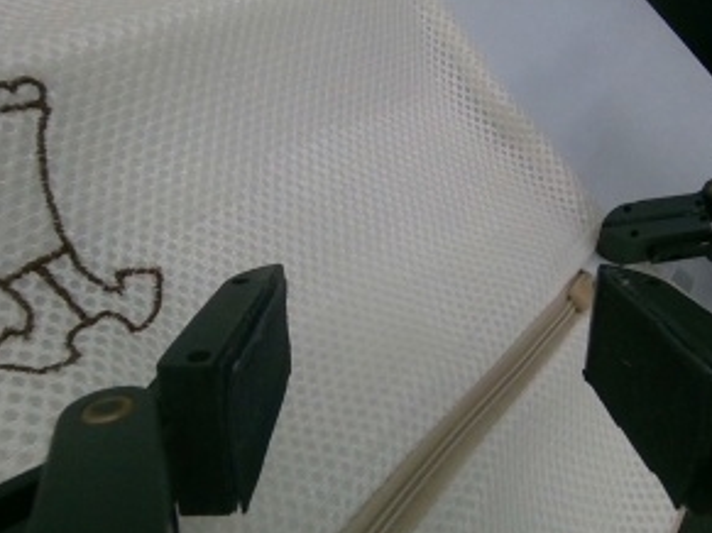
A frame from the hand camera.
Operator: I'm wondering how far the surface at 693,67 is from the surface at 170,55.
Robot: 33.6 cm
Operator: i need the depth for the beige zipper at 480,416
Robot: 16.6 cm
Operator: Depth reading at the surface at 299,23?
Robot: 20.0 cm
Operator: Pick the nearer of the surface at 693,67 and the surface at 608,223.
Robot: the surface at 608,223
